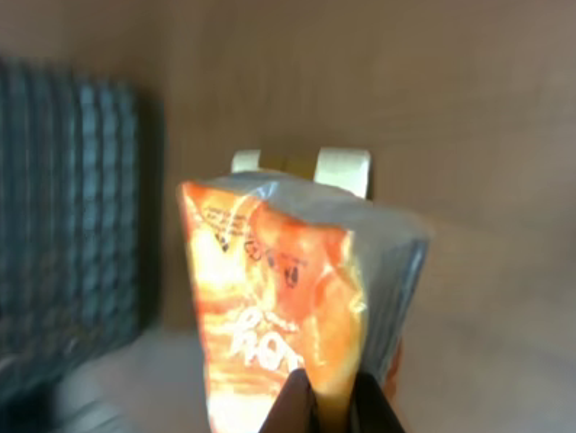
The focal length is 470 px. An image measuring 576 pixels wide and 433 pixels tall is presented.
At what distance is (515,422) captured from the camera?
0.298 m

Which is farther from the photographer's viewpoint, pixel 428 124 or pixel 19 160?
pixel 19 160

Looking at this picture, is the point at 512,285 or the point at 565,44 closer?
the point at 565,44

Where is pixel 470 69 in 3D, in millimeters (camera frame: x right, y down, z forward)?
(124, -100, 308)

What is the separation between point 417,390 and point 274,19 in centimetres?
35.8

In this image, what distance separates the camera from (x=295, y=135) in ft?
1.464

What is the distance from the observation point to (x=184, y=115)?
59.8 centimetres

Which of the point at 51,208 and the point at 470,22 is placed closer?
the point at 470,22

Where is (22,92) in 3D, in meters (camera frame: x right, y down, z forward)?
(-0.263, -0.124, 0.506)

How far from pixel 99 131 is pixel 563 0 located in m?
0.486

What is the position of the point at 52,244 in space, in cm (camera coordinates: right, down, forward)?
(-25.5, 3.1, 54.9)

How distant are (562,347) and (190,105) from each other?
476 mm

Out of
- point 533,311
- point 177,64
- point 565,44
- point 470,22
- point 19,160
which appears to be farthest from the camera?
point 177,64

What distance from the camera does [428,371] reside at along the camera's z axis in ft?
1.143

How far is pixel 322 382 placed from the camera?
81 millimetres

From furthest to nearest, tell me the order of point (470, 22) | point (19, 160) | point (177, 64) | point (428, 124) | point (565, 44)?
point (177, 64)
point (19, 160)
point (428, 124)
point (470, 22)
point (565, 44)

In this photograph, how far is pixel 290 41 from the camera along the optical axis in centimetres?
44.3

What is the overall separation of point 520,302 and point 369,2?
255mm

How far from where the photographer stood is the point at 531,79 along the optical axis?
278 millimetres

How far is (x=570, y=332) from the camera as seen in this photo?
267mm

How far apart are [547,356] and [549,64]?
18.2 cm

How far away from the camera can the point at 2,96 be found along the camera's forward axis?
0.494 m

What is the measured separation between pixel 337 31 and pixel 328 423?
14.64 inches
